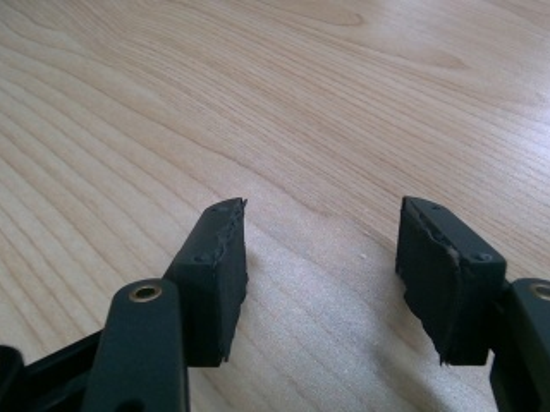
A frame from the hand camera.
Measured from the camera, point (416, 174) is 12.6 cm away.
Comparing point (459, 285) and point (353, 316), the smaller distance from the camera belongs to point (459, 285).
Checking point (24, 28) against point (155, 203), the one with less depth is point (155, 203).
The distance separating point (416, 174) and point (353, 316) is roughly 5.5 cm.
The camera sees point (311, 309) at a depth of 10.4 cm.
